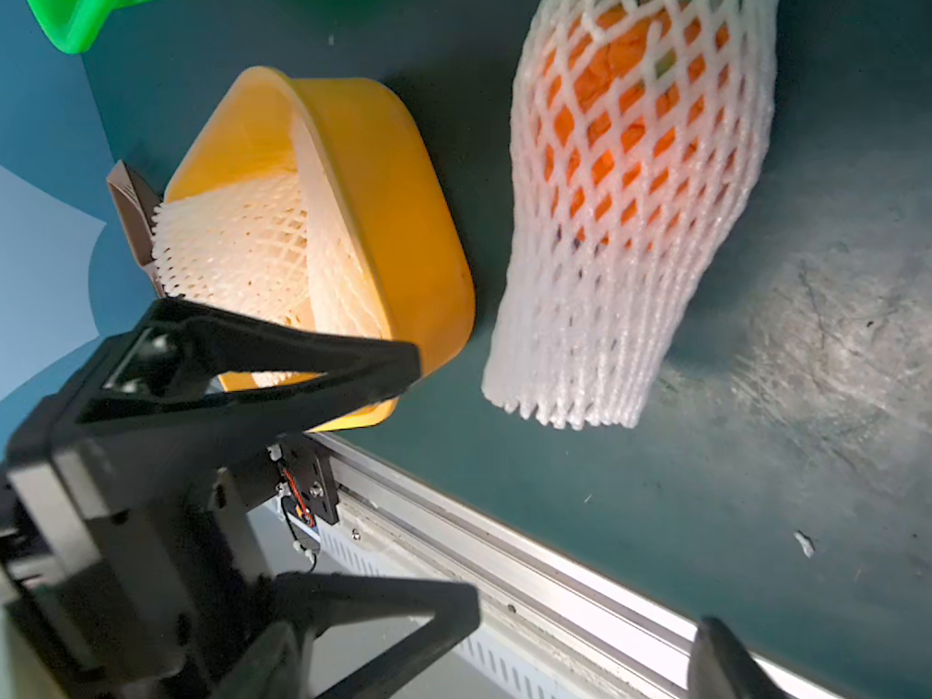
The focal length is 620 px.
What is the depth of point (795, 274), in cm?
20.1
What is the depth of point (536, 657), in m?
0.377
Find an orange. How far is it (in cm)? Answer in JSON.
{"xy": [627, 62], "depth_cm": 15.7}
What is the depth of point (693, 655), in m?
0.092
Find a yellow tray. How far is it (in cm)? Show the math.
Pixel: (407, 207)
Endpoints: (219, 105), (470, 275)
Size in the image = √((470 − 219)² + (275 − 105)²) = 303 px
Actual size ≈ 14.6 cm
Depth = focal length × actual size / size in the image = 620 × 14.6 / 303 = 29.9 cm
